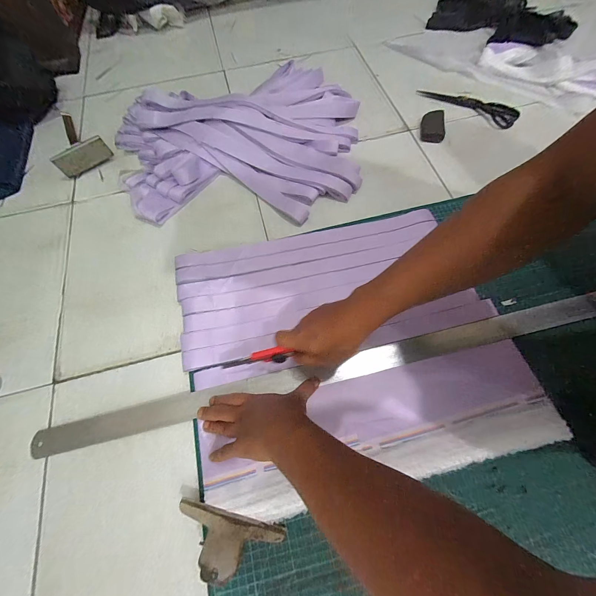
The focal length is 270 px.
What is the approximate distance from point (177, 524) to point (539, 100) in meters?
1.16

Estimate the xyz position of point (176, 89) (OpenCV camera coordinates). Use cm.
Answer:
(-35.5, -61.0, 77.7)

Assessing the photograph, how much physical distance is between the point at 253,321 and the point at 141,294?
0.22 metres

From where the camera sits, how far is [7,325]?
474 mm

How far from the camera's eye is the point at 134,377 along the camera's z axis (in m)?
0.43

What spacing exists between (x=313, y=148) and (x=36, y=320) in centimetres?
63.8

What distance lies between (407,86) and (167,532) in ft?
3.37

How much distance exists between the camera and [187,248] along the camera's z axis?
525mm

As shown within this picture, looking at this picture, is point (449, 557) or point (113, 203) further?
point (113, 203)

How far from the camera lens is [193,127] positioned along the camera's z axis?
0.57 m

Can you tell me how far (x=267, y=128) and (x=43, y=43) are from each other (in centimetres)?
64.3

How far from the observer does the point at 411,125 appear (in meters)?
0.64

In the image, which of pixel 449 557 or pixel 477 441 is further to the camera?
pixel 477 441

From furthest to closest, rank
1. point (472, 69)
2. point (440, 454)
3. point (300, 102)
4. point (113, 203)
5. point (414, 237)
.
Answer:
point (472, 69) > point (300, 102) > point (113, 203) > point (414, 237) > point (440, 454)

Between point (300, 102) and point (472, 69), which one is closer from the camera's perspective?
point (300, 102)

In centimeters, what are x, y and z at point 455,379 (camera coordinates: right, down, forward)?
(24.1, 12.5, 40.6)

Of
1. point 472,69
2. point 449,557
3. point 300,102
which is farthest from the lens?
point 472,69

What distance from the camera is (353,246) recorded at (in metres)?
0.51

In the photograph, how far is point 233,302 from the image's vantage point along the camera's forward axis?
1.517ft

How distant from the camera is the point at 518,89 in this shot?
687 millimetres

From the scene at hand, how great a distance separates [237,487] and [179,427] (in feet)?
0.40

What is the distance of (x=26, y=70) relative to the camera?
0.65 meters

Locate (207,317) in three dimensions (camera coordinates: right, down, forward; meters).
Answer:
(-0.153, 0.033, 0.447)
